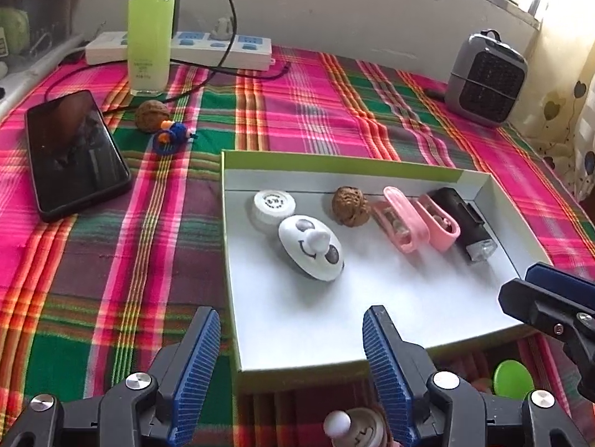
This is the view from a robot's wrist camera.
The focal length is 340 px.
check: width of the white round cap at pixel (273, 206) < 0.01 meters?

no

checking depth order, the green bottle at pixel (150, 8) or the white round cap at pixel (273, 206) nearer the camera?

the white round cap

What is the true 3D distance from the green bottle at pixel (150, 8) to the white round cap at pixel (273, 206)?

9 inches

